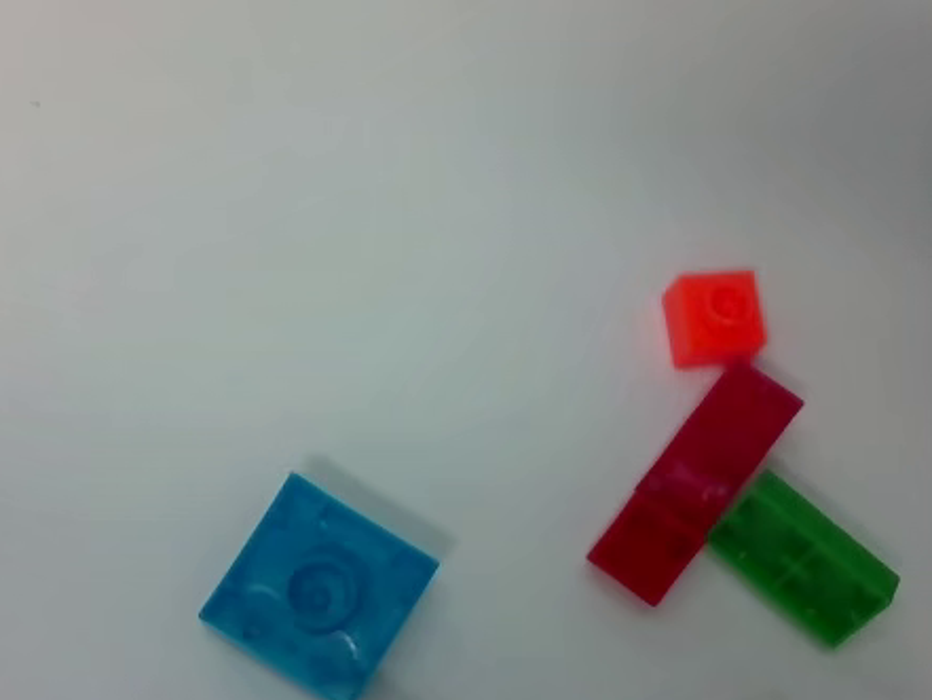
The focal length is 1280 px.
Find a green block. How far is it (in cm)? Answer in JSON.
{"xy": [776, 540], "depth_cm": 24.2}
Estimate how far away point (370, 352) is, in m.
0.250
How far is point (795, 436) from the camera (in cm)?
25.7
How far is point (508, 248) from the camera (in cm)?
25.9
